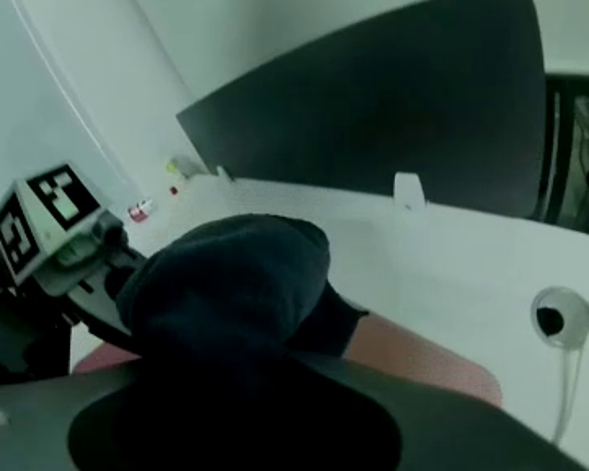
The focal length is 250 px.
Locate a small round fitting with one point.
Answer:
(558, 318)

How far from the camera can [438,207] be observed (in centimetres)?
32.8

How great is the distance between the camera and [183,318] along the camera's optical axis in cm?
7.4

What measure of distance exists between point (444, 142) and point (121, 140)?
3.038ft

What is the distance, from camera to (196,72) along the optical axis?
699 millimetres

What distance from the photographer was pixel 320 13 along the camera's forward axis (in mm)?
370

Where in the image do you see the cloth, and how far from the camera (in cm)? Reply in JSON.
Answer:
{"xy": [221, 284], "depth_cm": 8.2}

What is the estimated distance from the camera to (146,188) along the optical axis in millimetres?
787

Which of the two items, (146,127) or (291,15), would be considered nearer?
(291,15)

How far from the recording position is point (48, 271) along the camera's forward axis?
121 millimetres

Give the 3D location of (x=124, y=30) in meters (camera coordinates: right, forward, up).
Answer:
(-0.596, 0.610, 0.781)

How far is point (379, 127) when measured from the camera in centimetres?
29.7

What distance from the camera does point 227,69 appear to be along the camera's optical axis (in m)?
0.61

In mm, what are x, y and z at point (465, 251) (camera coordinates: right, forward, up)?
(194, 262, -19)

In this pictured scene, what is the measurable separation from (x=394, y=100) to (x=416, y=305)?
0.22m

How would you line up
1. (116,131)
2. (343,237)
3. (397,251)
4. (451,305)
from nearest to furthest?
(451,305) < (397,251) < (343,237) < (116,131)

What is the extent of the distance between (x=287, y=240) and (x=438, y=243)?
254 millimetres

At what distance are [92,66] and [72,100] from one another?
14.8cm

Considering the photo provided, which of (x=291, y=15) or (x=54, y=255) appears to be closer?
(x=54, y=255)
